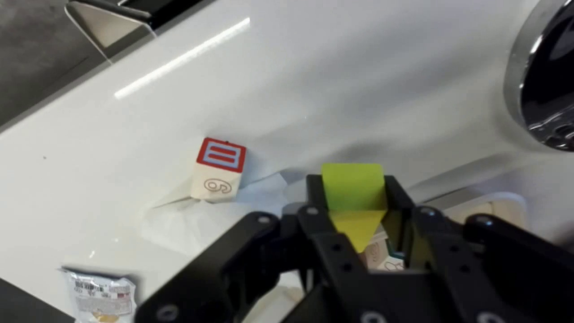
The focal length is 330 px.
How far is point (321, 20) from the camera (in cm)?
17.7
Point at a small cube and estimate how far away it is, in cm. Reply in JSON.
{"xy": [218, 168], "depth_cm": 20.0}
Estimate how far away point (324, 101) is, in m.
0.206
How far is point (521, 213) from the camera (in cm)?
22.0
